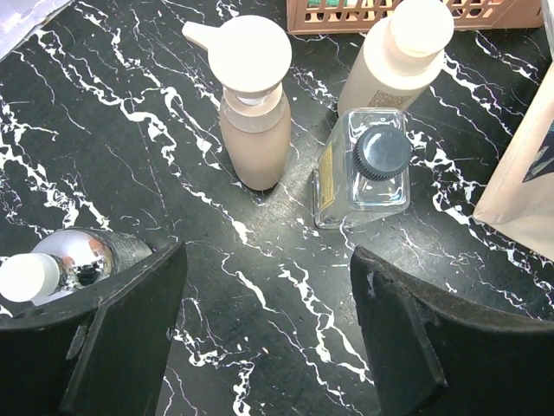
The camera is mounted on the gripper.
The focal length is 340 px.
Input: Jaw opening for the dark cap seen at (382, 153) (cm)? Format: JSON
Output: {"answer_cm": 3.6}
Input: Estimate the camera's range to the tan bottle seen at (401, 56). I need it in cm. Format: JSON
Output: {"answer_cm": 25.9}
